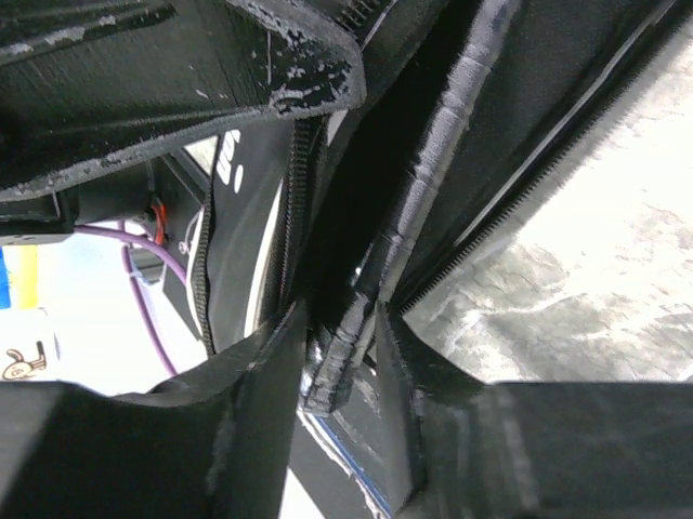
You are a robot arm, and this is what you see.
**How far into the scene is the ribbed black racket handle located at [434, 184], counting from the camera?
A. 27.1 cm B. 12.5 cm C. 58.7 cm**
B

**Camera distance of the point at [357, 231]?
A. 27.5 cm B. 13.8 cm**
B

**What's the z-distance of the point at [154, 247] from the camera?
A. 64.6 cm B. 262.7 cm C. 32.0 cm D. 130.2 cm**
C

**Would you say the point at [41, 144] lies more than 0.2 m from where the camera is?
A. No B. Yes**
A

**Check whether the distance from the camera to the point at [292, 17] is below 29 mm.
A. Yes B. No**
B

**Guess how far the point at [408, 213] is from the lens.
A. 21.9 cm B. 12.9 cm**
B

